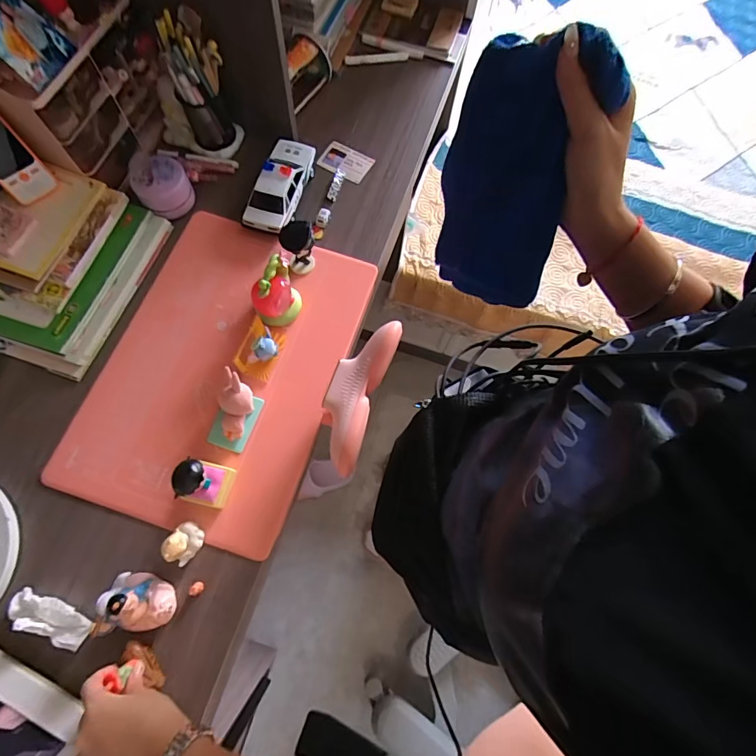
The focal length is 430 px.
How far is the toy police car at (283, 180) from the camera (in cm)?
70.1
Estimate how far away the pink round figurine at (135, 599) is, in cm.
49.3
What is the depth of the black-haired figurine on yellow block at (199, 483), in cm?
53.1
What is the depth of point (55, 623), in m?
0.480
